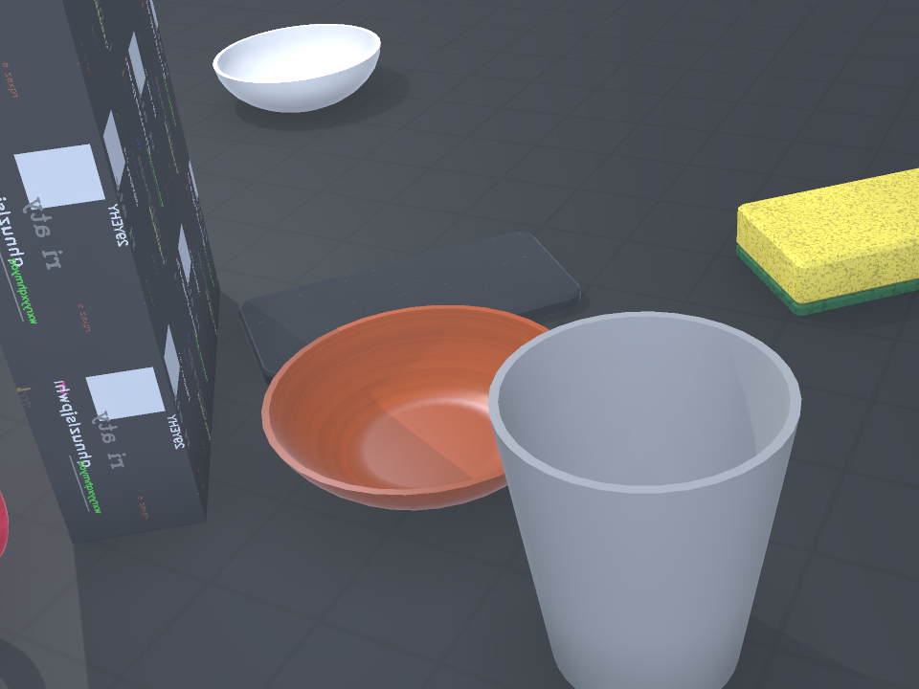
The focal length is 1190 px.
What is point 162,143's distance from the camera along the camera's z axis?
510 millimetres

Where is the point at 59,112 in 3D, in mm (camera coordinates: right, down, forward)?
(-127, -74, 377)

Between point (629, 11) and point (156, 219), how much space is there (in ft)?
1.93

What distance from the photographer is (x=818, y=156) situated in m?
0.70

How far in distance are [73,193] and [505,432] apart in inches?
6.64

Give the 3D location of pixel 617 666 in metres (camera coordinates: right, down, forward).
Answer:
(0.048, 0.098, 0.361)

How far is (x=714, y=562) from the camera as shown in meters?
0.33

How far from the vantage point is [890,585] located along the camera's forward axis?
411 mm

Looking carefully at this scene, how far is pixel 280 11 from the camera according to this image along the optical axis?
1040mm

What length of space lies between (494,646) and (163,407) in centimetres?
15.0

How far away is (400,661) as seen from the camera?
1.322ft

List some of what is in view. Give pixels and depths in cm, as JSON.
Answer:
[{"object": "cup", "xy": [645, 547], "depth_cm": 32.3}]

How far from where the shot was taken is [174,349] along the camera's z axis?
0.46 meters

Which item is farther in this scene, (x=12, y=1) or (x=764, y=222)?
(x=764, y=222)

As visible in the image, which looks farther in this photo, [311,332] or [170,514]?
[311,332]

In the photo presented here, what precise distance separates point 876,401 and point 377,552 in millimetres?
218

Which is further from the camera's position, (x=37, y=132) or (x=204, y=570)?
(x=204, y=570)

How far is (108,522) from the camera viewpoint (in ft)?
1.53
